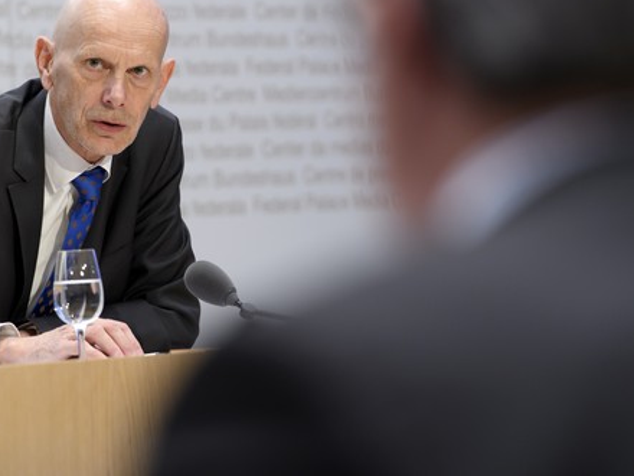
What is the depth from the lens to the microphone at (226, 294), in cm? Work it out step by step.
Edge pixels: (196, 260), (279, 320)
Real size across the view ≈ 18.7 cm
Size in pixels = √((279 − 196)² + (320 − 260)²) = 102 px
Focal length ≈ 2800 px
Depth = focal length × real size ÷ size in pixels = 2800 × 18.7 ÷ 102 = 513.3 cm
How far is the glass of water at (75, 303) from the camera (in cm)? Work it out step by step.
Edge pixels: (75, 249), (81, 358)
Real size across the view ≈ 19.7 cm
Size in pixels = √((81 − 75)² + (358 − 249)²) = 109 px
Depth = focal length × real size ÷ size in pixels = 2800 × 19.7 ÷ 109 = 506.1 cm
